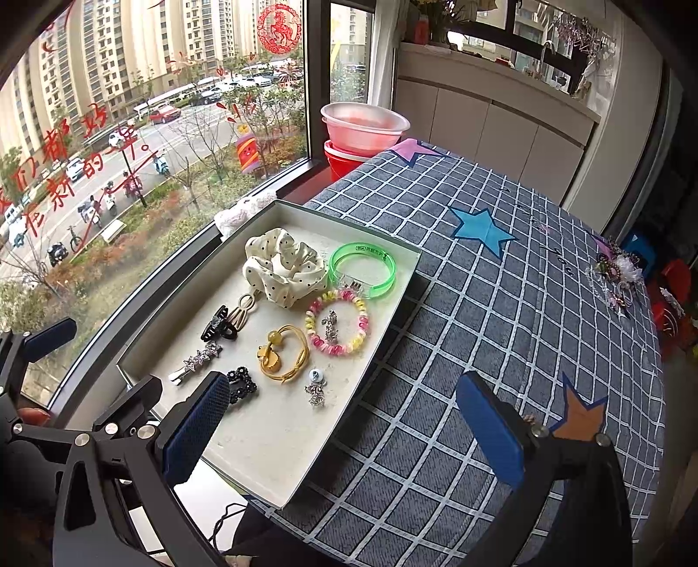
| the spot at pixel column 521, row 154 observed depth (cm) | 107.8 |
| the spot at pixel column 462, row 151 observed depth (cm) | 129.1 |
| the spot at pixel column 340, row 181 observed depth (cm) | 44.8 |
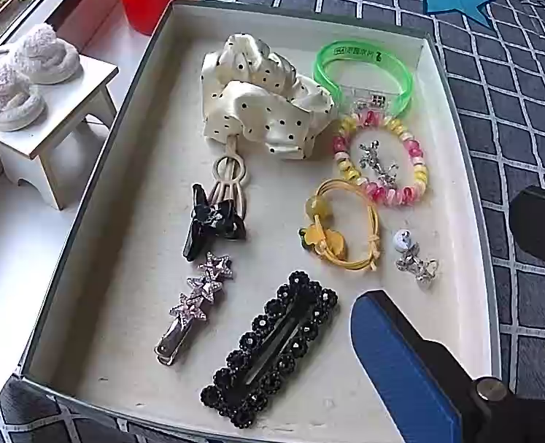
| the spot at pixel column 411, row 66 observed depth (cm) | 33.7 |
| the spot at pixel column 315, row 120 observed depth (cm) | 26.8 |
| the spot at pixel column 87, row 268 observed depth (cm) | 21.6 |
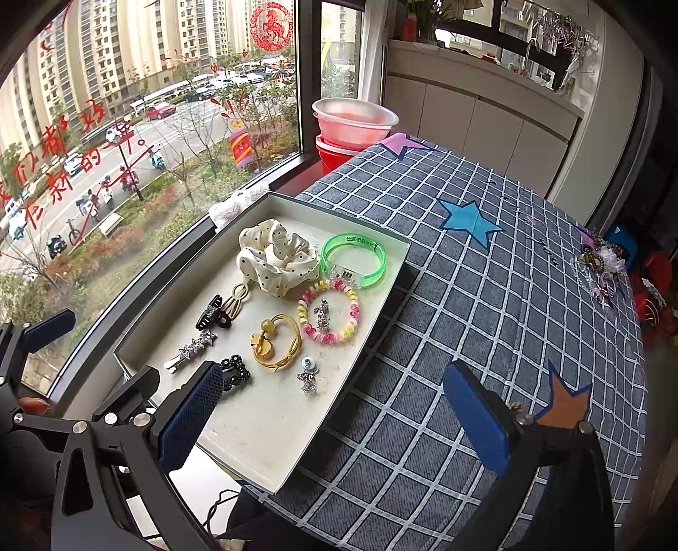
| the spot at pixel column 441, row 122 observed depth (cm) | 120.1 |
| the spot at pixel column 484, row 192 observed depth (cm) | 44.9 |
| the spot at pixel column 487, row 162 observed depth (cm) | 120.8 |
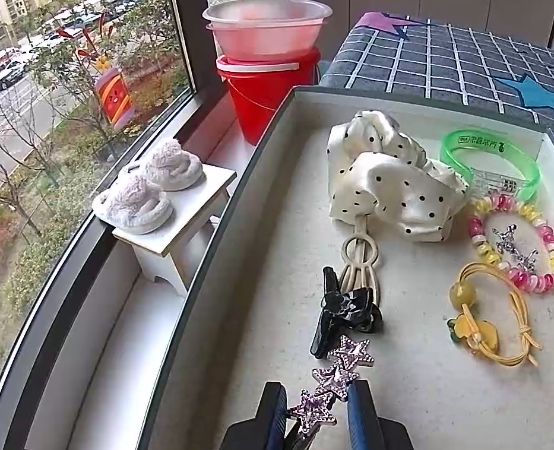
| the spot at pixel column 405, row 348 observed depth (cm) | 15.3 |
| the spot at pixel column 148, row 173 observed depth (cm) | 82.7 |
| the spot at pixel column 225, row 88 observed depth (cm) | 132.6 |
